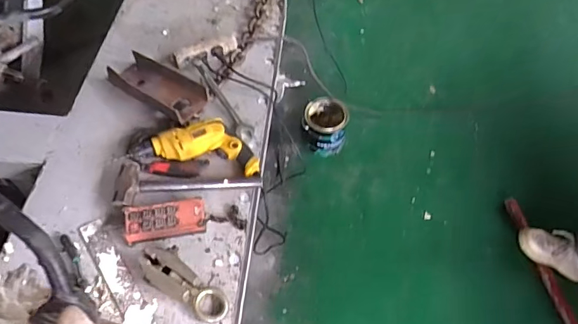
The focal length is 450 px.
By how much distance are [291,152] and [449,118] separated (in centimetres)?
62.8

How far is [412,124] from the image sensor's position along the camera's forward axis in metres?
1.777

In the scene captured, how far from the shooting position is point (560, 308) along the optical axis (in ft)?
4.453

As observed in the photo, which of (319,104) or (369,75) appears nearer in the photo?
(319,104)

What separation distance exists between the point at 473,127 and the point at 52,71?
162.3 centimetres

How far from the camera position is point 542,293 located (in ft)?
4.464

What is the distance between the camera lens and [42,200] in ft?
3.203

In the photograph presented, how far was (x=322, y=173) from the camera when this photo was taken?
1.701 m

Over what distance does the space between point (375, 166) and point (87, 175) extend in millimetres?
992

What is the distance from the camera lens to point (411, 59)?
2030mm

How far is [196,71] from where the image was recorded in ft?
3.849

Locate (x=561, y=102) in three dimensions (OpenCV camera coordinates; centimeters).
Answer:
(103.1, -22.6, 168.9)

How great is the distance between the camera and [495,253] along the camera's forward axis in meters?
1.521

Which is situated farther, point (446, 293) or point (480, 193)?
point (480, 193)

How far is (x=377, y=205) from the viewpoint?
1556 millimetres

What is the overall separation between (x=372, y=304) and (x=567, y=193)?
28.05 inches

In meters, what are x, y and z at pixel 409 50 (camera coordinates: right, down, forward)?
(0.553, -0.512, 2.058)

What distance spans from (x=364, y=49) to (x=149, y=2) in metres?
1.030

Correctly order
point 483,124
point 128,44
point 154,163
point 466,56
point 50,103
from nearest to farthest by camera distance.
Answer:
point 154,163 < point 128,44 < point 50,103 < point 483,124 < point 466,56

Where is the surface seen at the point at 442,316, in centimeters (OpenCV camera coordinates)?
(44.8, 45.2, 130.9)

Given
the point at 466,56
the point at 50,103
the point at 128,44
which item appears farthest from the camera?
the point at 466,56

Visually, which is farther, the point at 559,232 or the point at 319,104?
the point at 319,104

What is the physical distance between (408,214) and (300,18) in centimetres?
106.6
